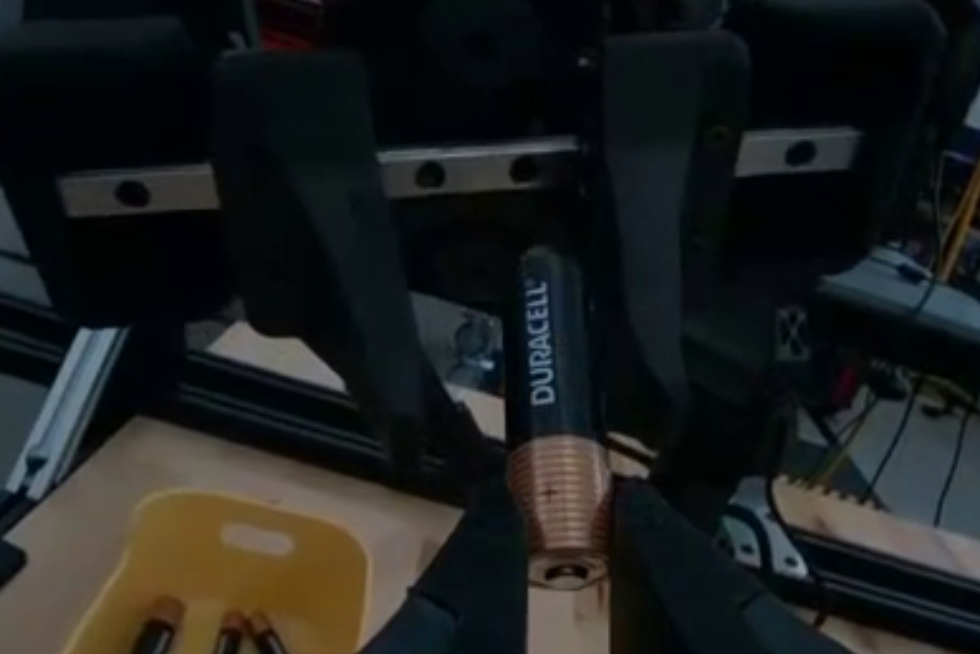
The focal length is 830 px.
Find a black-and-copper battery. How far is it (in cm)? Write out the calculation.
Location: (559, 481)
Endpoints: (509, 419), (597, 416)
Size in the image = √((597 − 509)² + (419 − 416)²) = 88 px
Real size ≈ 1.2 cm
Depth = focal length × real size ÷ size in the image = 830 × 1.2 ÷ 88 = 11.3 cm
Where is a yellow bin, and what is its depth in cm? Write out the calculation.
Location: (223, 554)
Endpoints: (97, 596), (365, 591)
Size in the image = √((365 − 97)² + (596 − 591)²) = 268 px
Real size ≈ 10.8 cm
Depth = focal length × real size ÷ size in the image = 830 × 10.8 ÷ 268 = 33.4 cm
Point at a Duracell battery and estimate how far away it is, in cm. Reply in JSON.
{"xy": [155, 637], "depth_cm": 34.2}
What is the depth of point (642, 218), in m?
0.14
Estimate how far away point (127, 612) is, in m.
0.34
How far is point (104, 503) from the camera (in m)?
0.43
